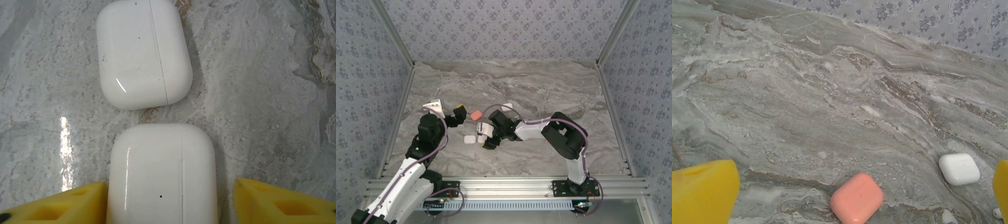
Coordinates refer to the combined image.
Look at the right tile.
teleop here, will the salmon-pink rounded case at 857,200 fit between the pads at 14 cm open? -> Yes.
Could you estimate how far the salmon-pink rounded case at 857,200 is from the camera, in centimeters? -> In camera coordinates, the salmon-pink rounded case at 857,200 has a depth of 27.8 cm.
